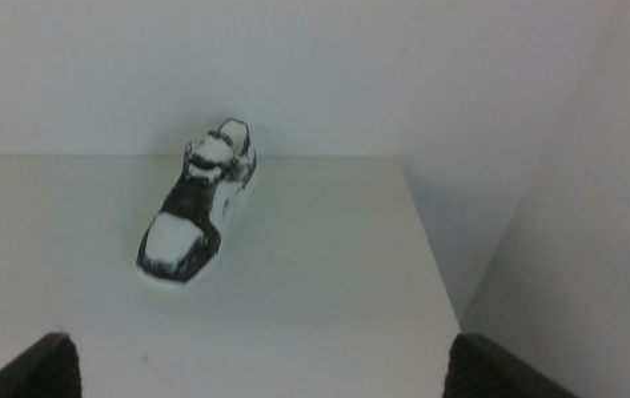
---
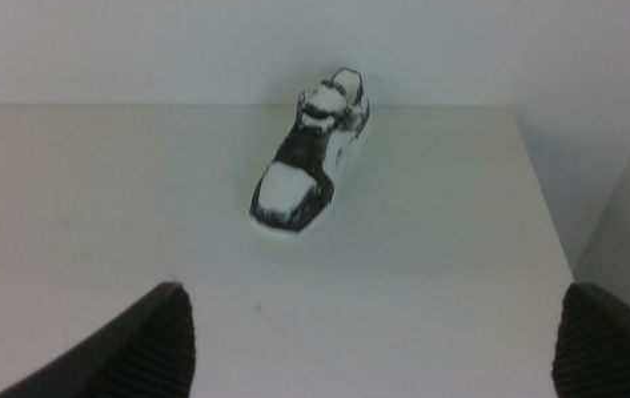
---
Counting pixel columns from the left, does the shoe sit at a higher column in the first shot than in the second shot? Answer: no
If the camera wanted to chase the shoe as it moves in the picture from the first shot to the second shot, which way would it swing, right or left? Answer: right
